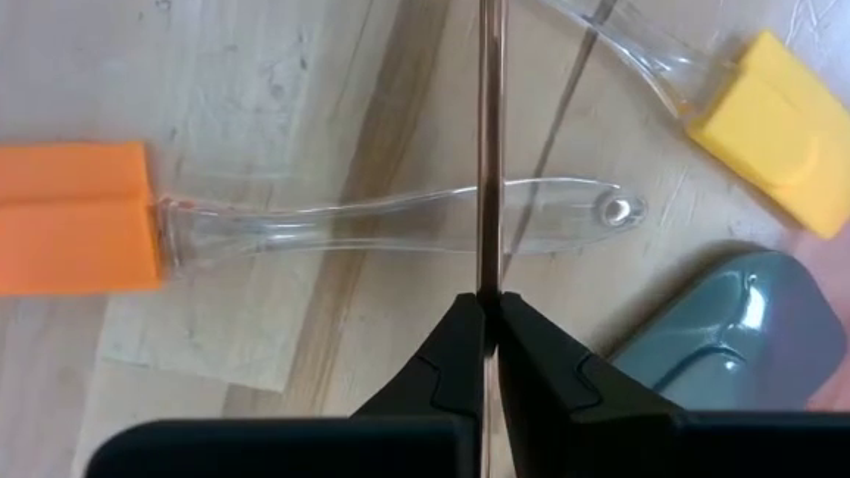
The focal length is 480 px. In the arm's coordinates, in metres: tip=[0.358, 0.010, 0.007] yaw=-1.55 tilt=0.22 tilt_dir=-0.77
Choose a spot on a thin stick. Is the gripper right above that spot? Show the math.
Thin stick: at (490, 264)
Going straight down, the gripper lands at: (483, 298)
Gap right in the picture ≈ 0.000 m
Gap up in the picture ≈ 0.010 m
Picture right, in the arm's axes = (cos(yaw), sin(yaw)) = (cos(-1.55), sin(-1.55)) = (0.021, -1.000)
Picture up, in the arm's axes = (-sin(yaw), cos(yaw)) = (1.000, 0.021)
Move = gap right · picture right + gap up · picture up = 0.000 · (0.021, -1.000) + 0.010 · (1.000, 0.021) = (0.010, 0.000) m
Goal = tip + move = (0.358, 0.010) + (0.010, 0.000) = (0.368, 0.010) m
Length of the move = √(0.010² + 0.000²) = 0.010 m
Lined up (within 0.02 m)? 0.010 < 0.02, so yes
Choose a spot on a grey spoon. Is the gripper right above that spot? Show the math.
Grey spoon: at (733, 337)
Going straight down, the gripper lands at: (483, 298)
Gap right in the picture ≈ 0.074 m
Gap up in the picture ≈ -0.016 m
Picture right, in the arm's axes = (cos(yaw), sin(yaw)) = (cos(-1.55), sin(-1.55)) = (0.021, -1.000)
Picture up, in the arm's axes = (-sin(yaw), cos(yaw)) = (1.000, 0.021)
Move = gap right · picture right + gap up · picture up = 0.074 · (0.021, -1.000) + (-0.016) · (1.000, 0.021) = (-0.014, -0.074) m
Goal = tip + move = (0.358, 0.010) + (-0.014, -0.074) = (0.344, -0.064) m
Length of the move = √((-0.014)² + (-0.074)²) = 0.075 m
Lined up (within 0.02 m)? 0.075 ≥ 0.02, so no
